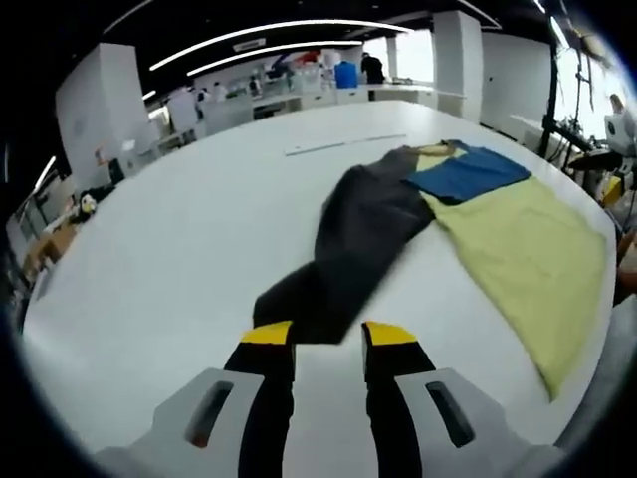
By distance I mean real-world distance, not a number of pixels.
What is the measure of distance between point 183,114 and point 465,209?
2.420m

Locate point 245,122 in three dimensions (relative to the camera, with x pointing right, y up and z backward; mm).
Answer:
(-667, 912, -1473)

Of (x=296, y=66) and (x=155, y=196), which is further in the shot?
(x=296, y=66)

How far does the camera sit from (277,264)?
19.1 centimetres

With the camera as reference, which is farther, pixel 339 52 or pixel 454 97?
pixel 339 52

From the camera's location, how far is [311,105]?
76.67 inches

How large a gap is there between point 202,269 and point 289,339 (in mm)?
157

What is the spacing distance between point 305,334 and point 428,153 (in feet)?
1.196

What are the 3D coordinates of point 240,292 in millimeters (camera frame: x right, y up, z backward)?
(-76, -51, -170)

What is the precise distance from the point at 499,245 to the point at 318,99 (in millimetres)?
2306

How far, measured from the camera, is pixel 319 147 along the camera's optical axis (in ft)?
1.355

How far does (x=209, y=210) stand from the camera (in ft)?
0.927

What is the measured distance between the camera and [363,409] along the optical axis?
0.306 feet

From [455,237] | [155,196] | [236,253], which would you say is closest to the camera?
[455,237]

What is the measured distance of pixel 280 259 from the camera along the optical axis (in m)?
0.195

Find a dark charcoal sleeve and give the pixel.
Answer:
[348, 249]

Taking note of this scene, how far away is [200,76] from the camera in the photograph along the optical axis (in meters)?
3.951

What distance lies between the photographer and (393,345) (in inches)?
2.99
